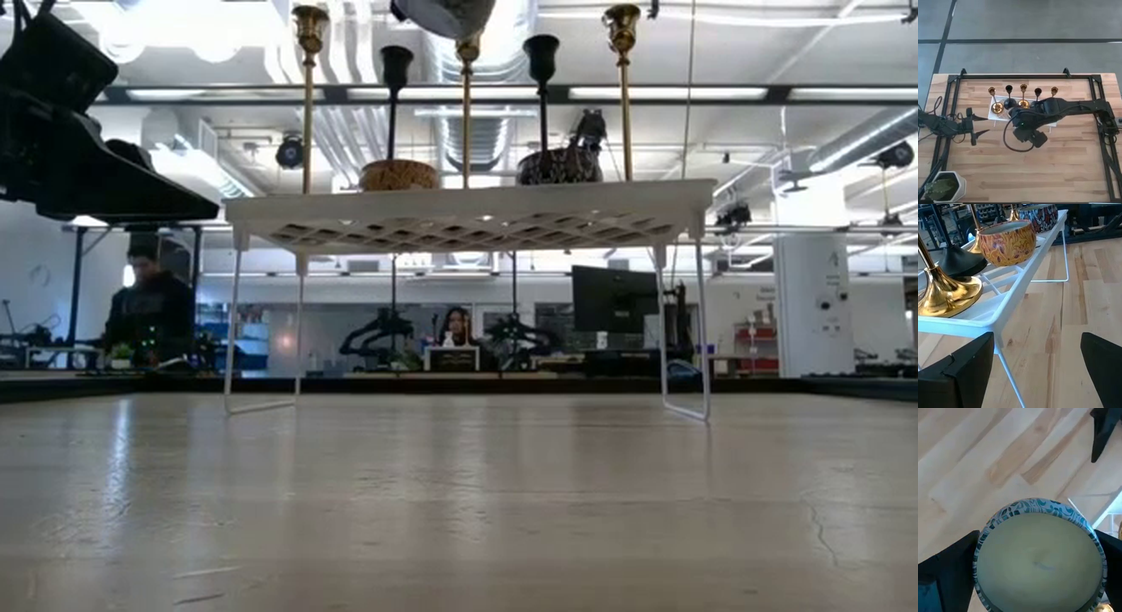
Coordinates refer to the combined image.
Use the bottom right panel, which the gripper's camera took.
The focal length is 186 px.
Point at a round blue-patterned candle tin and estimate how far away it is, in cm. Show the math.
Position in the image: (1038, 558)
Endpoints: (973, 555), (1104, 555)
Size in the image = 1104 - 973 = 131 px
Physical size ~ 5.7 cm
Distance = focal length * physical size / size in the image = 186 * 5.7 / 131 = 8.1 cm
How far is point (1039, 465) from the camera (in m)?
0.38
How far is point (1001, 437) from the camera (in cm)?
35.3
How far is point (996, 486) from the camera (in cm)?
34.8
